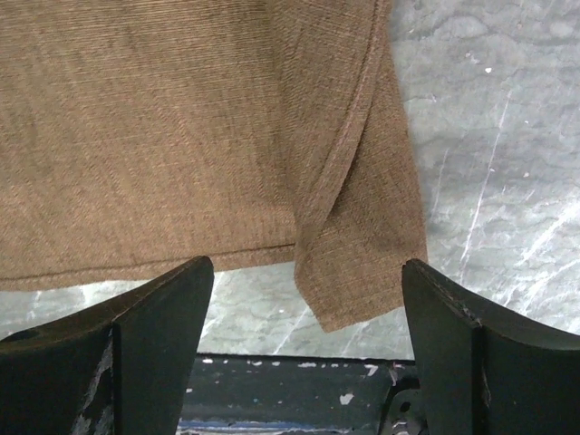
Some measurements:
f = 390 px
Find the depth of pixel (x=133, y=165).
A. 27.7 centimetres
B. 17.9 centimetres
B
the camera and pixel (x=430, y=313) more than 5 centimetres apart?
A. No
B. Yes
B
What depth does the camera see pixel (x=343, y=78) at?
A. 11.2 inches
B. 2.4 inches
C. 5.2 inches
C
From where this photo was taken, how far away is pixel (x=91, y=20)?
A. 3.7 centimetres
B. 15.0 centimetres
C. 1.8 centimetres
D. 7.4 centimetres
B
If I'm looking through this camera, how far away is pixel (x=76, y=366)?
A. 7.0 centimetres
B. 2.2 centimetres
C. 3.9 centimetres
A
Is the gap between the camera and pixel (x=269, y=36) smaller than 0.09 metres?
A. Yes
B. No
B
